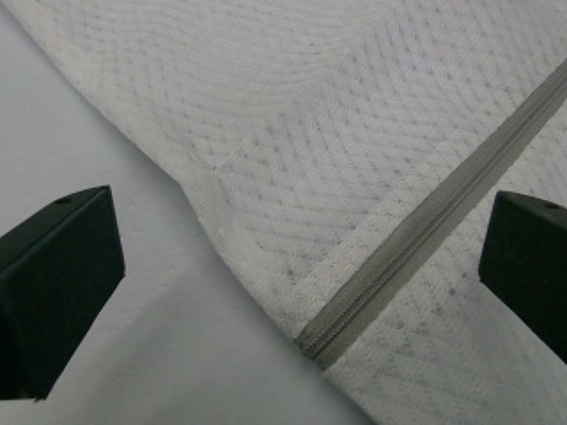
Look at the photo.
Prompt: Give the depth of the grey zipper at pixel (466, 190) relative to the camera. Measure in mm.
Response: approximately 139 millimeters

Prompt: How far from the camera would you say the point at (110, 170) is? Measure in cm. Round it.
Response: approximately 14 centimeters

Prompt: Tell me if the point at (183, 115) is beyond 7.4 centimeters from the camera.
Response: yes

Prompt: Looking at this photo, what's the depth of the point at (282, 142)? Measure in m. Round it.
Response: approximately 0.15 meters

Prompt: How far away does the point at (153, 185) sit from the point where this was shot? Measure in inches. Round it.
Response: approximately 6 inches

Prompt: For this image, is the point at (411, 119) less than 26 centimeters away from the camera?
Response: yes

